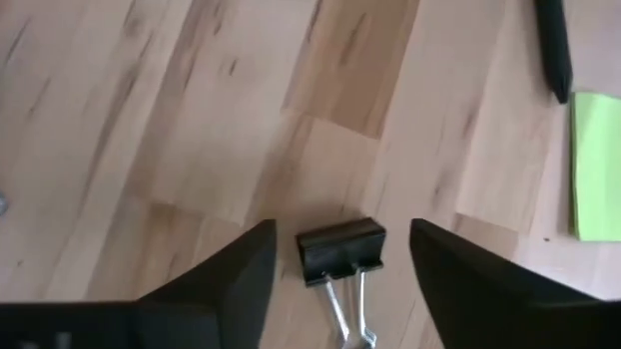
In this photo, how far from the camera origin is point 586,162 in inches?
6.27

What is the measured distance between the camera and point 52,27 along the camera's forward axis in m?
0.108

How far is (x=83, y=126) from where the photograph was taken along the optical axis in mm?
110

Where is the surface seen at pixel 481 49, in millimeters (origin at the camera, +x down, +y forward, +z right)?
(-58, 147, 79)

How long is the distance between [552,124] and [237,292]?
169 mm

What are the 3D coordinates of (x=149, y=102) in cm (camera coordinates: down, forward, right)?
(-2.5, 11.5, -5.7)

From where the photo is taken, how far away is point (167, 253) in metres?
0.114

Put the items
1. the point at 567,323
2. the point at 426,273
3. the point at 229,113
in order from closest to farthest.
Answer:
1. the point at 567,323
2. the point at 426,273
3. the point at 229,113

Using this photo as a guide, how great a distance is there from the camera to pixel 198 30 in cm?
11.9

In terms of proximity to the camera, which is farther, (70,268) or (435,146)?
(435,146)

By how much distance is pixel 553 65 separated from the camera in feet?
0.502

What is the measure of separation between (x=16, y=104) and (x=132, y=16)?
4.7cm

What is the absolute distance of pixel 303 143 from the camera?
0.127m

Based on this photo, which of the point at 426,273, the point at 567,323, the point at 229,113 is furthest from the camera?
the point at 229,113

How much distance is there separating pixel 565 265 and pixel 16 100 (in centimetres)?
23.6

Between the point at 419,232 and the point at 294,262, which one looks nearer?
the point at 419,232

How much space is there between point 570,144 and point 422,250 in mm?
123

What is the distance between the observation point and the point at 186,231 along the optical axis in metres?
0.116

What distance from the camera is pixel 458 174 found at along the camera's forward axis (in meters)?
0.142

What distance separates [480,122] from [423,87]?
0.106 feet

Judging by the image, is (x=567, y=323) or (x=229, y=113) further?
(x=229, y=113)

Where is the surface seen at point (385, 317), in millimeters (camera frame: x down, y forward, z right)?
(59, 132, 31)

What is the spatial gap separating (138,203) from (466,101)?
14.1cm
